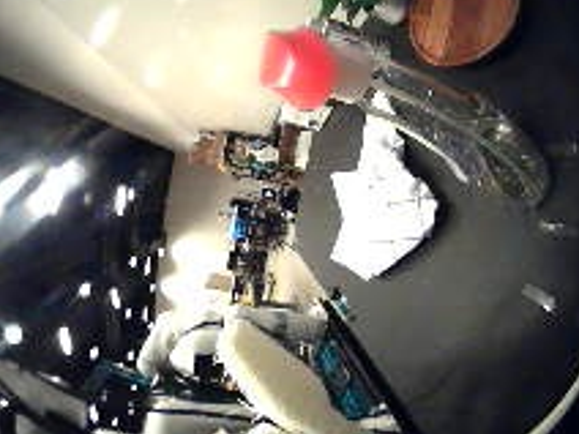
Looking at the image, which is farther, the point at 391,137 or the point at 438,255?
the point at 391,137

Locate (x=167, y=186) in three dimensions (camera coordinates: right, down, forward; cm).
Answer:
(-346.6, -80.9, 526.9)

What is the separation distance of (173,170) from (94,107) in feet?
10.861

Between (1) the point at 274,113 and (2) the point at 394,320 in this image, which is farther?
(1) the point at 274,113

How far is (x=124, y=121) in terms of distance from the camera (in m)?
2.670

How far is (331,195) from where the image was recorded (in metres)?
0.672

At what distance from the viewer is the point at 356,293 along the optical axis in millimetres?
442

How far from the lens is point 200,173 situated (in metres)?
5.303

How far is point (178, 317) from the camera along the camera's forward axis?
58.7cm

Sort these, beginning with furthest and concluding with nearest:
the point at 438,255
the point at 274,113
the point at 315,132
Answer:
the point at 274,113 > the point at 315,132 > the point at 438,255

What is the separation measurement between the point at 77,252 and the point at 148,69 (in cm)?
343.5

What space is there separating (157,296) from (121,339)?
1.722 m

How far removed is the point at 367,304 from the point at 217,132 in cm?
267.0

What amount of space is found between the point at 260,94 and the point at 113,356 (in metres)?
5.992

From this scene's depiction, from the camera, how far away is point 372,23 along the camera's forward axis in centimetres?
45.4

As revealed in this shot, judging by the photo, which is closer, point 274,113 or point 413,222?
point 413,222

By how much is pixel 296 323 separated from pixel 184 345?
36.0 cm

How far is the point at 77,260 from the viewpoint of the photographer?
244.7 cm

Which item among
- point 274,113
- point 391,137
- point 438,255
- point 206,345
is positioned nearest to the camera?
point 438,255

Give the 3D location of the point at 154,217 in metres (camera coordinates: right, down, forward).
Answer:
(-3.575, 0.077, 4.830)

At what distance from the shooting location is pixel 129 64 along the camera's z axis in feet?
3.167

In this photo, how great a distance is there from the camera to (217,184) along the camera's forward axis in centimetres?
532.3

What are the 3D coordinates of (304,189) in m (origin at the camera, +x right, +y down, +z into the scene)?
(0.074, -0.130, 0.999)
